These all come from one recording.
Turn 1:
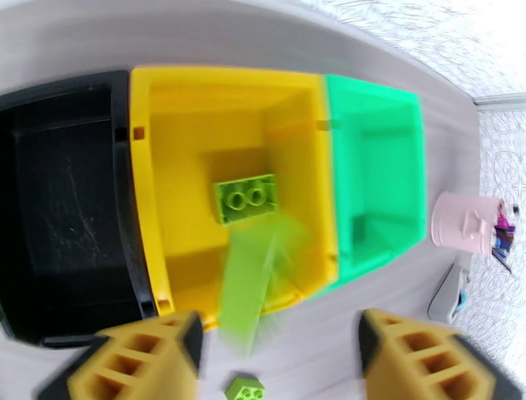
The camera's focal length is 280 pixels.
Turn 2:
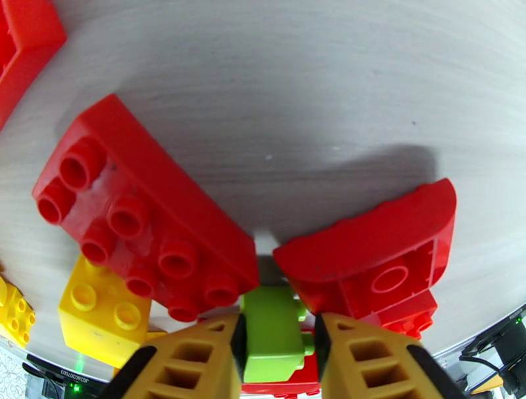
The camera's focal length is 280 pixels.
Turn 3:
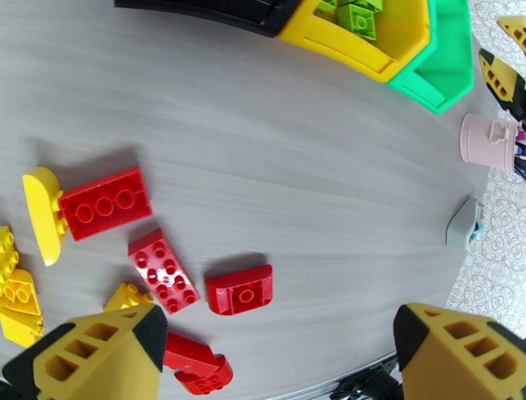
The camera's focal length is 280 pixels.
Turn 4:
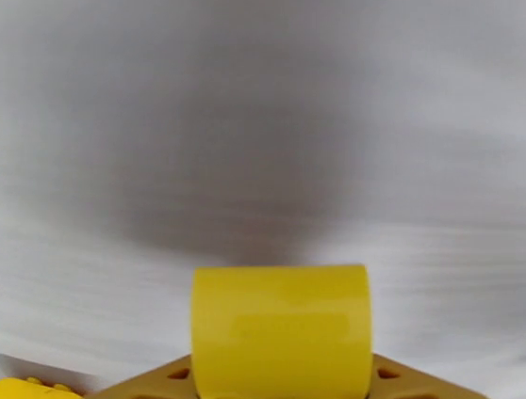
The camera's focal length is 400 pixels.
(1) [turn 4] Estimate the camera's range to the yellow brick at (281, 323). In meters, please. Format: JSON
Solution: {"estimate_m": 0.068}
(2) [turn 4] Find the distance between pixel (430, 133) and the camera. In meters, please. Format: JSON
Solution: {"estimate_m": 0.092}
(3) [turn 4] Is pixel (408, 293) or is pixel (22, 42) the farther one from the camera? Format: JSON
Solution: {"estimate": "pixel (408, 293)"}
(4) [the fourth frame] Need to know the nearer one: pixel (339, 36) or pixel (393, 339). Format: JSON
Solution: {"estimate": "pixel (339, 36)"}
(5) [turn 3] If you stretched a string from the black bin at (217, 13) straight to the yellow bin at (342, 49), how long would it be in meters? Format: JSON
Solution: {"estimate_m": 0.102}
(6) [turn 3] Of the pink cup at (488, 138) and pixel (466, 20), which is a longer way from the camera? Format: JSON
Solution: {"estimate": "pink cup at (488, 138)"}
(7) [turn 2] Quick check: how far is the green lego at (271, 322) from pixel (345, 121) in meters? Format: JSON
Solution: {"estimate_m": 0.066}
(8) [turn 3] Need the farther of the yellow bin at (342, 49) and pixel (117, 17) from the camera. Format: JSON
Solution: {"estimate": "yellow bin at (342, 49)"}
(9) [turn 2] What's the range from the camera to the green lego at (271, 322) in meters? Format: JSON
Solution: {"estimate_m": 0.085}
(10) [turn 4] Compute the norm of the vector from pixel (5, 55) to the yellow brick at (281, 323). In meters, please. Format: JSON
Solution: {"estimate_m": 0.085}
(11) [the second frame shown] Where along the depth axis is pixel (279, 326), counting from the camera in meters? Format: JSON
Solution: {"estimate_m": 0.083}
